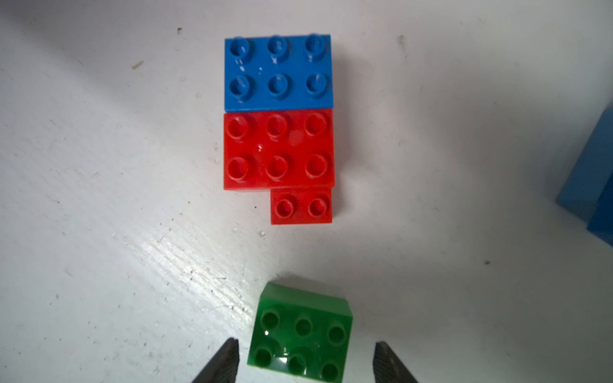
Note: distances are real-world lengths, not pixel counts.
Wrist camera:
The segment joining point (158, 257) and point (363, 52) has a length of 15.5 centimetres.
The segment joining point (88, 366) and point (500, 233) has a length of 25.0 centimetres.
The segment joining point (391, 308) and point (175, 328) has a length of 12.6 centimetres.
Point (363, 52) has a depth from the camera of 11.3 centimetres.
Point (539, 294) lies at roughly 12.3 centimetres from the camera.
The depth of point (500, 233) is 12.0 centimetres.
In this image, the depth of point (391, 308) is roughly 12.4 centimetres.
